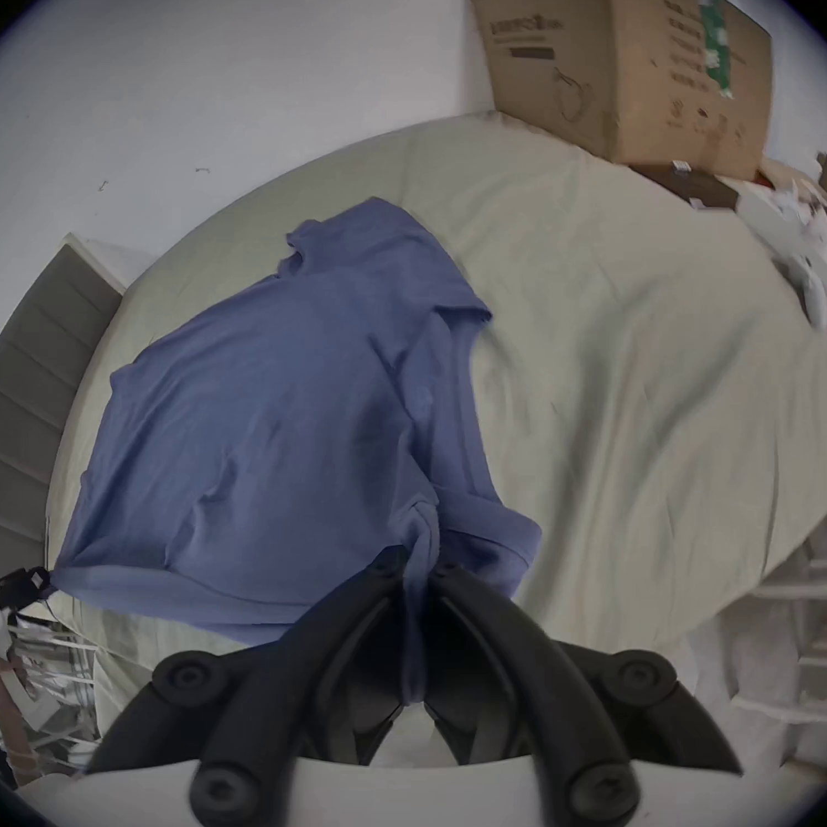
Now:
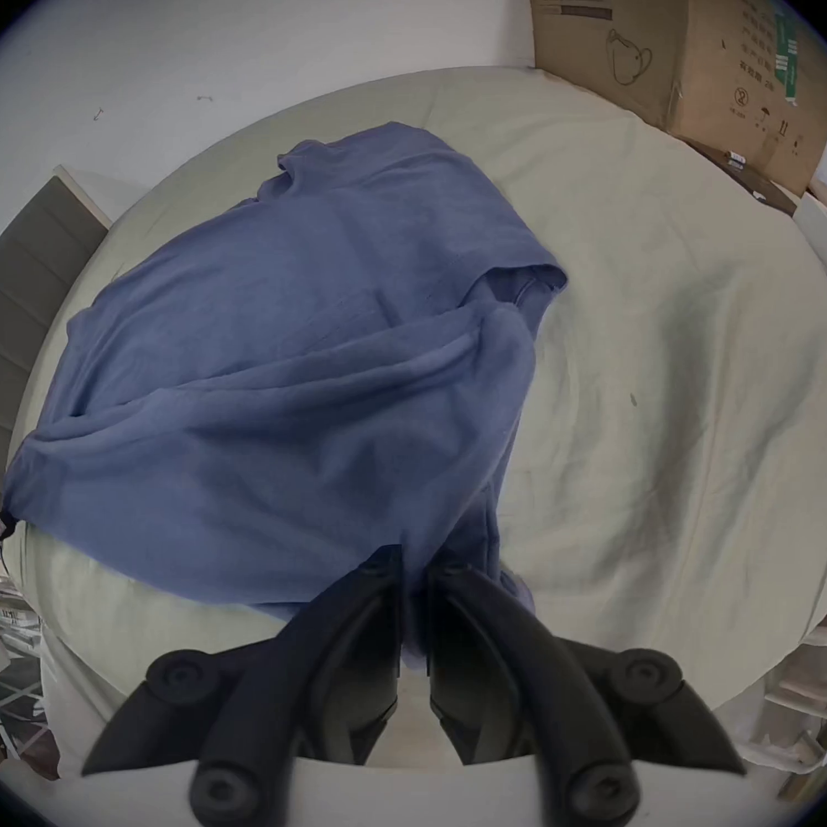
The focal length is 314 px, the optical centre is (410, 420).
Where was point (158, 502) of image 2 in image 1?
[234, 513]
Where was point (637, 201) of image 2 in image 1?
[570, 251]
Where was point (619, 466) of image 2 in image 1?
[544, 453]
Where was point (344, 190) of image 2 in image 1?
[347, 275]
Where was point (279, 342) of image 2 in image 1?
[317, 397]
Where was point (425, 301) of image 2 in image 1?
[412, 362]
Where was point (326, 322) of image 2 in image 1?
[348, 381]
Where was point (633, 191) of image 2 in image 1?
[568, 241]
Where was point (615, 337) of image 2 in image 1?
[541, 368]
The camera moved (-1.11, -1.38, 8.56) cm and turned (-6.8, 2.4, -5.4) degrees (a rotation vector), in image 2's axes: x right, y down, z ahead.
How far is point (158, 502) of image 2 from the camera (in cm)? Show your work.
Same point in image 1: (234, 513)
Lens distortion: too large to triangulate
Estimated depth ≈ 14.6 cm
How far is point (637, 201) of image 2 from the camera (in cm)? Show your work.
Same point in image 1: (570, 251)
Lens distortion: too large to triangulate
Estimated depth ≈ 16.9 cm
